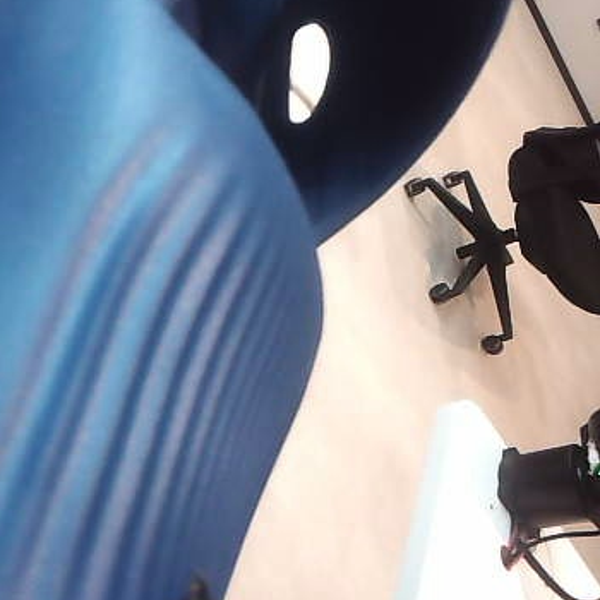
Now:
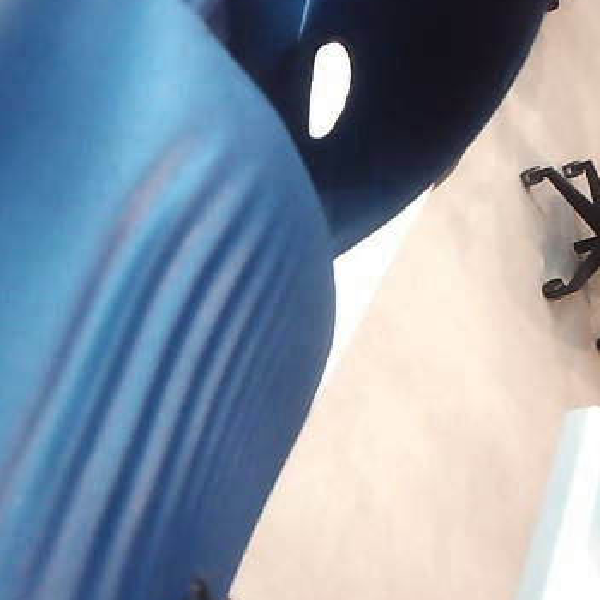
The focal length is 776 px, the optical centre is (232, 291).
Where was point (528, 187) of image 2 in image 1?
[412, 198]
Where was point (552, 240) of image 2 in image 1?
[436, 247]
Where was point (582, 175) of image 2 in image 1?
[460, 185]
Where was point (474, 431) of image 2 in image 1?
[371, 433]
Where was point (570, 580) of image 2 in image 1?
[444, 567]
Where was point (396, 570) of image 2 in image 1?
[302, 576]
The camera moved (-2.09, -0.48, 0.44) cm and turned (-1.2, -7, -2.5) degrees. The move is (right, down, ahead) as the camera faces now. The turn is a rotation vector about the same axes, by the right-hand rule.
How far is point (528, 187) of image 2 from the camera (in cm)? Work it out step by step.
In image 1: (412, 198)
Lens distortion: small
Corrected for the turn = (412, 198) rotated by (1.2, 7, 2.5) degrees = (520, 188)
Disparity in x = 520 − 528 = -8 px, too small to triangulate
Depth by eye ≈ 276.0 cm
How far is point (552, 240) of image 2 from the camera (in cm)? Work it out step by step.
In image 1: (436, 247)
Lens distortion: small
Corrected for the turn = (436, 247) rotated by (1.2, 7, 2.5) degrees = (544, 240)
Disparity in x = 544 − 552 = -8 px, too small to triangulate
Depth by eye ≈ 280.4 cm
